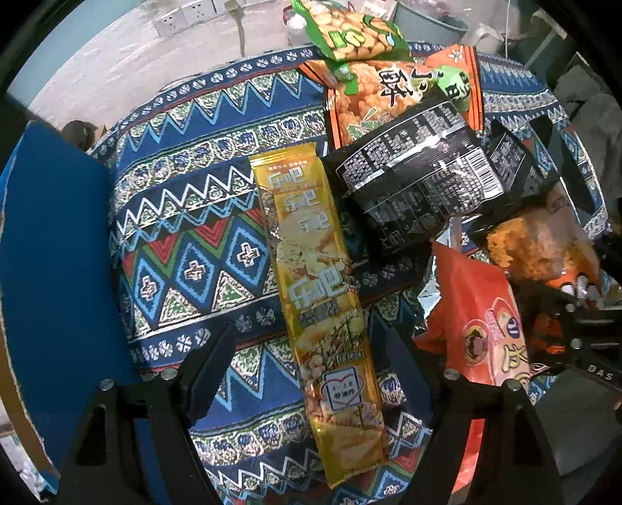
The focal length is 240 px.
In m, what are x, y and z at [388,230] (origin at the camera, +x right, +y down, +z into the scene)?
(0.047, -0.019, 0.136)

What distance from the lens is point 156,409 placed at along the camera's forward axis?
50 millimetres

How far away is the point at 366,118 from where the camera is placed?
0.132m

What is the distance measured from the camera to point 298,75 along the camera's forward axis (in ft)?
0.527

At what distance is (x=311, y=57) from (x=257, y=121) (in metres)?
0.086

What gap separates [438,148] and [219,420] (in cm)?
21.2

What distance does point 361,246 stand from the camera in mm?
157

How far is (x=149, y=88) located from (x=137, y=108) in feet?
0.082

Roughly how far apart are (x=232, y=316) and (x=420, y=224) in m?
0.125

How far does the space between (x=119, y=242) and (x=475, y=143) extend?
25.0 cm

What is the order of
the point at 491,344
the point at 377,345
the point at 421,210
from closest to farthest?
the point at 491,344 < the point at 421,210 < the point at 377,345

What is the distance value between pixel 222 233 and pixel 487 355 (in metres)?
0.171

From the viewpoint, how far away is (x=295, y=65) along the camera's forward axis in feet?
0.519

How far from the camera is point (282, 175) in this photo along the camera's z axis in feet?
0.424

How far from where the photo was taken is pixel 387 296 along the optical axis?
15.3cm

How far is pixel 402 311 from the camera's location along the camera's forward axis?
0.152 m

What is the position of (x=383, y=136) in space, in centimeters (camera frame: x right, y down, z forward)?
(4.3, -7.2, 12.0)

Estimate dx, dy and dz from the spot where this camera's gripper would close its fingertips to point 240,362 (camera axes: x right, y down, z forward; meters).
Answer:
(-0.043, 0.028, 0.004)

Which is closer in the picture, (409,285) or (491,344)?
(491,344)

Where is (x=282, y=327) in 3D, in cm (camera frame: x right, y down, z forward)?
(-1.7, 4.0, 14.3)

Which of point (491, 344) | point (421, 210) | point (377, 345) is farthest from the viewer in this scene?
point (377, 345)

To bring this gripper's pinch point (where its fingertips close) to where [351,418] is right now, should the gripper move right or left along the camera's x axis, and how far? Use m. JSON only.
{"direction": "right", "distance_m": 0.023}

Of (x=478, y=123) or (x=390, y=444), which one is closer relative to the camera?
(x=390, y=444)

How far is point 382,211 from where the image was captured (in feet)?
0.437

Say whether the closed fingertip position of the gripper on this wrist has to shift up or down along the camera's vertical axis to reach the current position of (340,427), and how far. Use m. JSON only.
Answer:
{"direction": "down", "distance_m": 0.054}

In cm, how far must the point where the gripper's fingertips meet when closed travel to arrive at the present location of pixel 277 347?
2.9

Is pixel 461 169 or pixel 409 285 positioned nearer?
pixel 461 169
